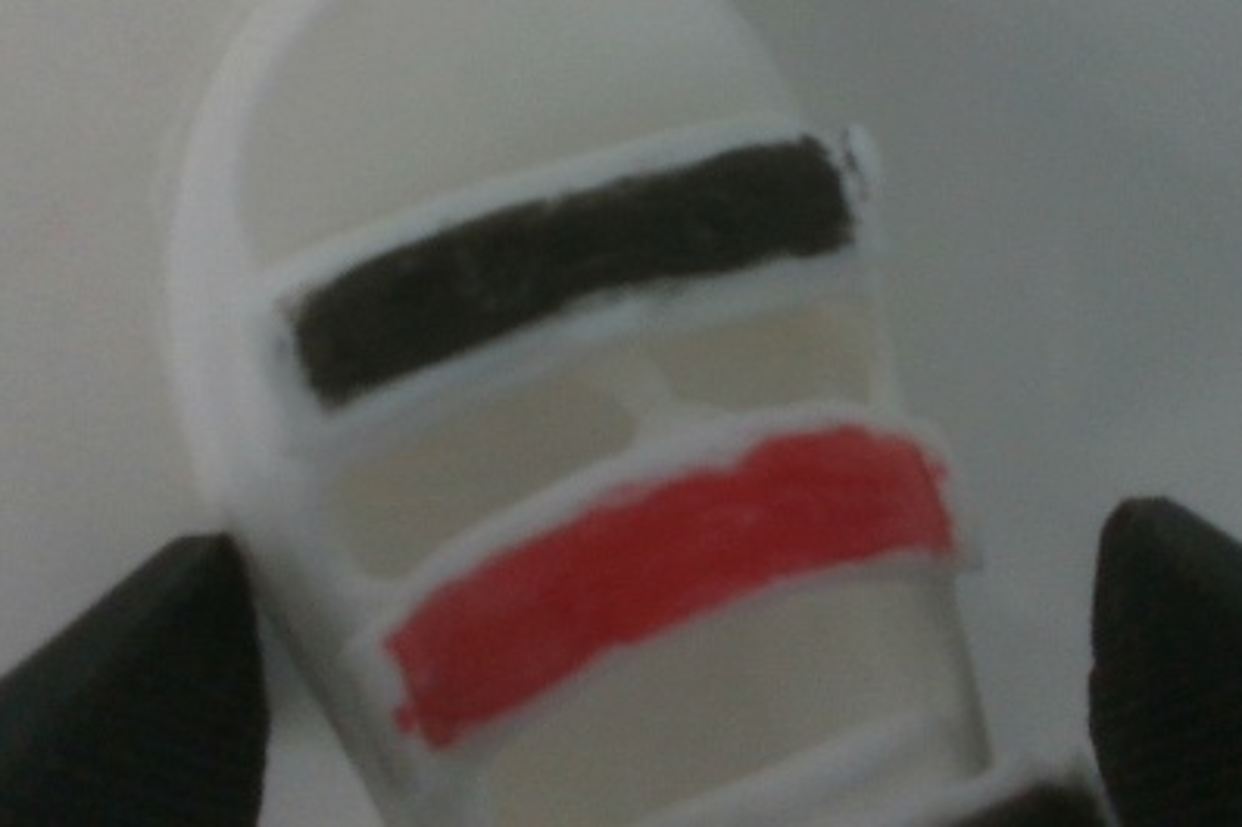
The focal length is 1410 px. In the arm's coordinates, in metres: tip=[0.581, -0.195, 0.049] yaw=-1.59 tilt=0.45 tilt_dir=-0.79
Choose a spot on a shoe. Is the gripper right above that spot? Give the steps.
Shoe: at (578, 422)
Going straight down, the gripper lands at: (699, 611)
Gap right in the image ≈ -0.013 m
Gap up in the image ≈ 0.020 m
Image right, in the arm's axes = (cos(yaw), sin(yaw)) = (cos(-1.59), sin(-1.59)) = (-0.019, -1.000)
Image up, in the arm's axes = (-sin(yaw), cos(yaw)) = (1.000, -0.019)
Move = gap right × image right + gap up × image up = -0.013 × (-0.019, -1.000) + 0.020 × (1.000, -0.019) = (0.020, 0.013) m
Target = tip + move = (0.581, -0.195) + (0.020, 0.013) = (0.601, -0.182) m
Length of the move = √(0.020² + 0.013²) = 0.024 m
Lined up (within 0.02 m)? 0.024 ≥ 0.02, so no
